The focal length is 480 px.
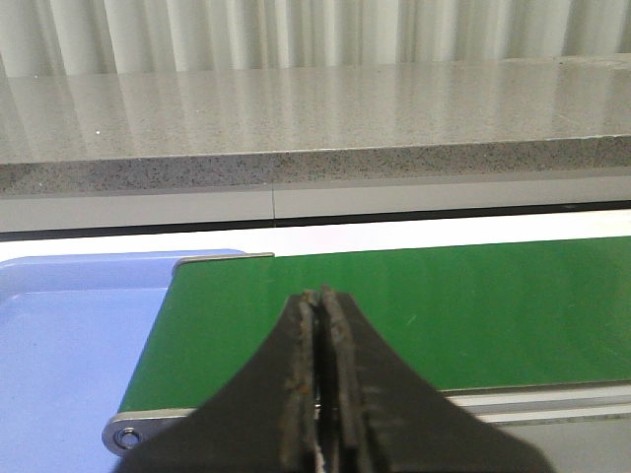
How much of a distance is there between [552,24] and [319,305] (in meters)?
1.212

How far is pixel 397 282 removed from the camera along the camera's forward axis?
34.3cm

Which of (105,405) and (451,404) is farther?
(105,405)

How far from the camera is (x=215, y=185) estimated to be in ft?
1.822

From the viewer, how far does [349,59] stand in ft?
3.659

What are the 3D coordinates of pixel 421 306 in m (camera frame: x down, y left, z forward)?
(0.060, -0.069, 0.316)

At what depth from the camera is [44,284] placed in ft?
1.511

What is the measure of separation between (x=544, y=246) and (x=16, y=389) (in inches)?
16.05

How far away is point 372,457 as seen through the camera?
63 mm

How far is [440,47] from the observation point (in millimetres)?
1103

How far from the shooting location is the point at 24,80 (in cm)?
105.2

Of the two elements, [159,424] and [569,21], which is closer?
[159,424]

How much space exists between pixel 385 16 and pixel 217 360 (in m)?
0.970

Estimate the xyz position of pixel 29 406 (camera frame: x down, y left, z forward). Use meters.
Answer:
(0.133, 0.199, 0.338)

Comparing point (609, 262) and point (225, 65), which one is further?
point (225, 65)

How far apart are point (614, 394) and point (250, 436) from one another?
26.1 cm

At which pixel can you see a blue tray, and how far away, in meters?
[69, 345], 0.394 meters

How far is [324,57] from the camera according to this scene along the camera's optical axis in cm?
110.6
